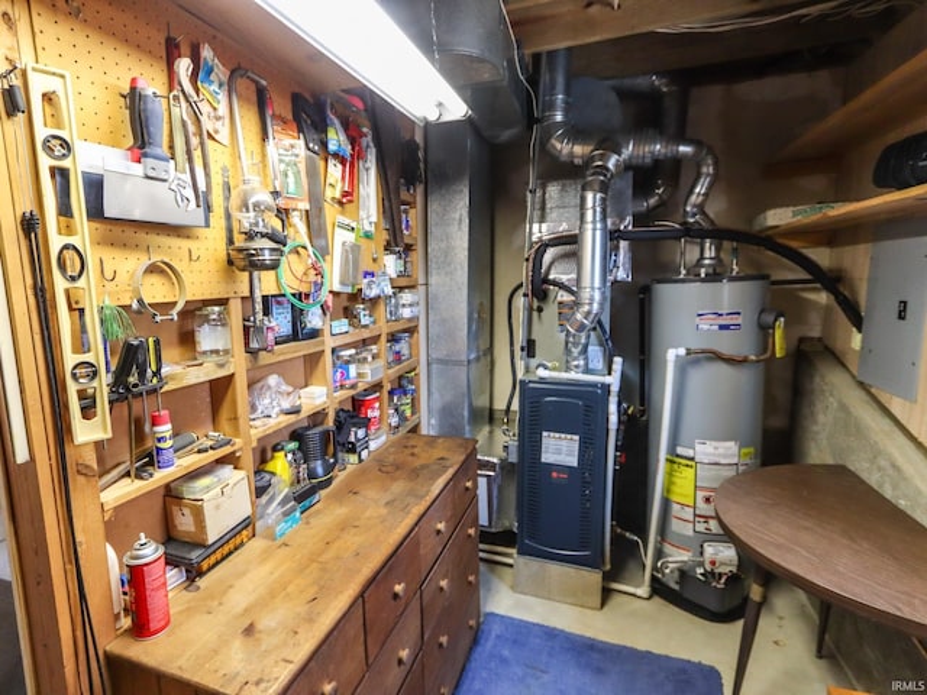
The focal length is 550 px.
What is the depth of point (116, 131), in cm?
100.4
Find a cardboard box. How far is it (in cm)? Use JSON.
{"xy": [209, 511], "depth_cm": 114.6}
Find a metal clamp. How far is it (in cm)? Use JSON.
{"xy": [141, 298], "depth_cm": 103.6}
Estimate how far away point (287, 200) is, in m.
1.376
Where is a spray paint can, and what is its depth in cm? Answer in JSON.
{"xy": [148, 588], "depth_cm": 95.4}
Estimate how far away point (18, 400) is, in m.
0.868
